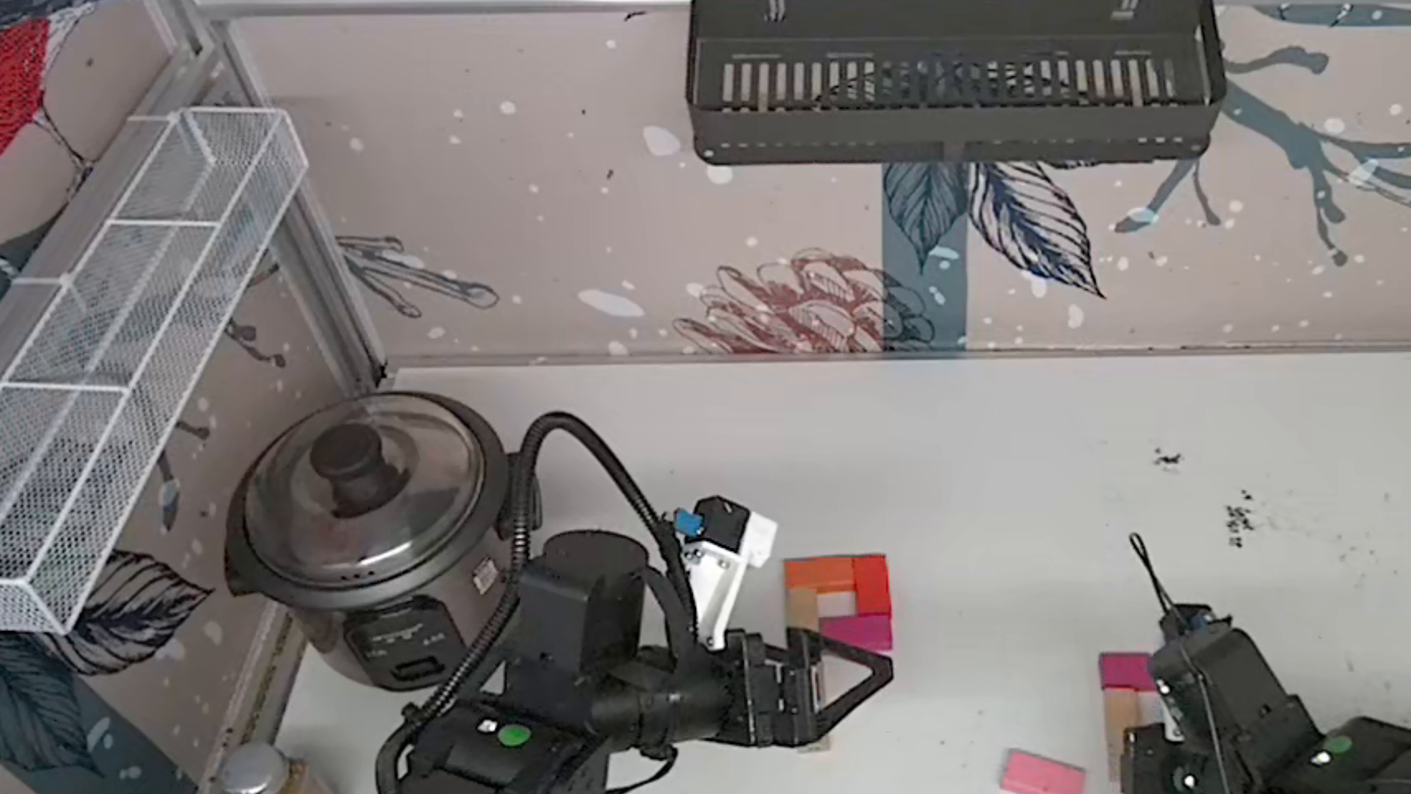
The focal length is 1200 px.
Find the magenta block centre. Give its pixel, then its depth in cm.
(875, 634), 101.5 cm
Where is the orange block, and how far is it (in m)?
(821, 575), 1.058 m
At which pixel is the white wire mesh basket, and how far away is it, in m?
(12, 524), 0.716 m
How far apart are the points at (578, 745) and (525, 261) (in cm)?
70.2
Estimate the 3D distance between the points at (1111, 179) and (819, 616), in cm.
49.3
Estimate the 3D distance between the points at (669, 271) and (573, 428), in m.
0.552
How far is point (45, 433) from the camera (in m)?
0.759
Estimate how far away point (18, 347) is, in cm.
74.3
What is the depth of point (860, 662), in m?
0.734
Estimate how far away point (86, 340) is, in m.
0.799
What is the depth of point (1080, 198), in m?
1.150
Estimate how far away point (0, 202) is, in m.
0.783
